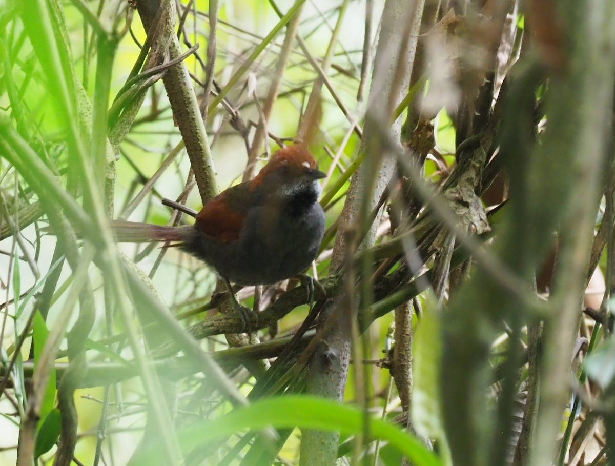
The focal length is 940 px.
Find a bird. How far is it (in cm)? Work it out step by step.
Position in the image: (251, 222)
Edge pixels: (119, 241), (320, 204)
Size in the image = √((320 - 119)² + (241 - 204)²) = 204 px
True size ≈ 12.0 cm
Distance from the camera = focal length × true size / size in the image = 940 × 12.0 / 204 = 55.3 cm
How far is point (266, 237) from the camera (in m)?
0.55
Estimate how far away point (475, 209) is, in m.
0.36
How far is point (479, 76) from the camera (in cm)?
37.5
